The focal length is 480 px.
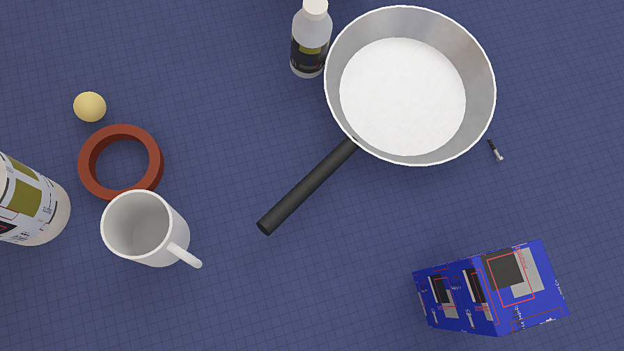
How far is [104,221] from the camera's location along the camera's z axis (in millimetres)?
510

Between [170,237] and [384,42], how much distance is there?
1.379ft

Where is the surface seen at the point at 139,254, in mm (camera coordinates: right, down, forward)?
(-218, 100, 610)

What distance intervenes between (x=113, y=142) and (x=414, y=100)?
0.424m

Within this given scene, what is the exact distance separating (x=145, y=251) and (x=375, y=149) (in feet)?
1.081

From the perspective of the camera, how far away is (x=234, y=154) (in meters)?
0.658

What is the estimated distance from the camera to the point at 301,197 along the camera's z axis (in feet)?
1.920

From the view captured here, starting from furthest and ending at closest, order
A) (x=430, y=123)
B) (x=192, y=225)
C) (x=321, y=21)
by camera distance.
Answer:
(x=430, y=123) > (x=192, y=225) > (x=321, y=21)

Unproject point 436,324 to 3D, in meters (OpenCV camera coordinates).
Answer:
(0.151, 0.181, 0.586)

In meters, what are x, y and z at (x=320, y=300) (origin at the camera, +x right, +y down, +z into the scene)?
(0.011, 0.160, 0.617)

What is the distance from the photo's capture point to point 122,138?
25.50 inches

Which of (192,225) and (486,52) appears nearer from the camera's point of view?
(192,225)

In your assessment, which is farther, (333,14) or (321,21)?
(333,14)

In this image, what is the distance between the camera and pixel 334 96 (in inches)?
26.29

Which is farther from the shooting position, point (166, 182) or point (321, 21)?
point (166, 182)

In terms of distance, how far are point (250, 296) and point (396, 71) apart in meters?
0.379

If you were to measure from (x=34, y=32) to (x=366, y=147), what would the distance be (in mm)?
496

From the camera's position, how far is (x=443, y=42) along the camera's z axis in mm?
710

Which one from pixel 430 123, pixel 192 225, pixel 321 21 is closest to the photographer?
pixel 321 21

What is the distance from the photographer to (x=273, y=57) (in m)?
0.700

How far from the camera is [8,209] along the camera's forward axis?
48.8cm

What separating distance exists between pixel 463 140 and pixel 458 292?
24.4 centimetres

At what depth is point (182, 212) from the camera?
632 mm
